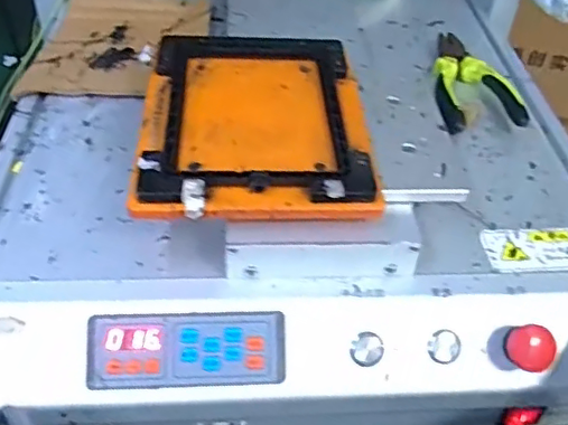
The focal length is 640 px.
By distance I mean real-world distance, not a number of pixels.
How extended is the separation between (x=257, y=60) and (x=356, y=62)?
0.095 m

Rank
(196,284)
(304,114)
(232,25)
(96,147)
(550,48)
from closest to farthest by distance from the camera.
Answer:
(196,284)
(304,114)
(96,147)
(232,25)
(550,48)

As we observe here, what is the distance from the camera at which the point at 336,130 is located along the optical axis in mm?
426

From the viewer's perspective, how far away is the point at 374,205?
0.390 m

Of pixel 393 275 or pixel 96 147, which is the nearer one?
pixel 393 275

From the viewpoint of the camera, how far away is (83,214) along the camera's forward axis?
0.439 m

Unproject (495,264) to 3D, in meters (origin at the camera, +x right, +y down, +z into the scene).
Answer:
(0.142, 0.035, 0.424)

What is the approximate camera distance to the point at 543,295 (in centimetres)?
40.4

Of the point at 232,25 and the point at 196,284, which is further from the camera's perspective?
the point at 232,25

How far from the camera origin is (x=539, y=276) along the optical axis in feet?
1.364

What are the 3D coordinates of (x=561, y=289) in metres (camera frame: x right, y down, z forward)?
(0.181, 0.050, 0.410)

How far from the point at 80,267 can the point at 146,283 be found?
0.146ft

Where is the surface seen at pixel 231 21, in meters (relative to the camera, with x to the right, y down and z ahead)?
(-0.048, -0.176, 0.591)

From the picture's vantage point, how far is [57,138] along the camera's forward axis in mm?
502

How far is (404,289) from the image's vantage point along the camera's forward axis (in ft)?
1.324

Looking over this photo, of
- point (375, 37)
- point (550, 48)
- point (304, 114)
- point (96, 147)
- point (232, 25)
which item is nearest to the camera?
point (304, 114)

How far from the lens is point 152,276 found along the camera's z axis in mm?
403

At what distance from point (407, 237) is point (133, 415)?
0.201 metres

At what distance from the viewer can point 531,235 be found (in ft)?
1.461

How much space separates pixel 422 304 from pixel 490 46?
0.355m

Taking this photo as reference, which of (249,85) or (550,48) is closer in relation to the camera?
(249,85)

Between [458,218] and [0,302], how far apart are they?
30.3 cm
